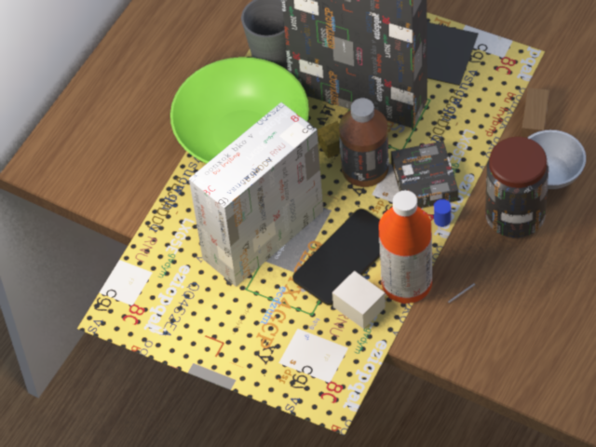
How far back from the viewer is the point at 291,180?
109.45 inches

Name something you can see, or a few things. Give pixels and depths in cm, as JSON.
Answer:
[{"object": "jar", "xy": [516, 187], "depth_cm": 276.8}, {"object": "bottle", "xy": [406, 250], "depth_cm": 271.1}]

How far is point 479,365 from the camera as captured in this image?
276.0 cm

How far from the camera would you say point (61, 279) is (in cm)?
340.7

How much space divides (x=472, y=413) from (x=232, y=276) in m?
0.758

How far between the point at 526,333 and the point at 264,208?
1.238 ft

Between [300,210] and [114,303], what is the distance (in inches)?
10.84

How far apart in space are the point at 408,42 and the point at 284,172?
246 millimetres

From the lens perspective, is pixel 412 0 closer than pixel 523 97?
Yes

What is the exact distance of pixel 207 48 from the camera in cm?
307.5

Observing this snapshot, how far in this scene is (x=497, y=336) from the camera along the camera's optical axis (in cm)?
278.2

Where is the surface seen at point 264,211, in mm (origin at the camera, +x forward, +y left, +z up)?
(2778, 43, 15)

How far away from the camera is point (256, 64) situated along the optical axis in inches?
117.82

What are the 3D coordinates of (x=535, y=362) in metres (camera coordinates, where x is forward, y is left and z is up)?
(2.758, -0.304, -0.179)

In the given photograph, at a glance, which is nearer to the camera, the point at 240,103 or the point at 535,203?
the point at 535,203

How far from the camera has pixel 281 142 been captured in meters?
2.740

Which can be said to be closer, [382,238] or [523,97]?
[382,238]

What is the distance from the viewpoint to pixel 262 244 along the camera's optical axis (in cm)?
282.7
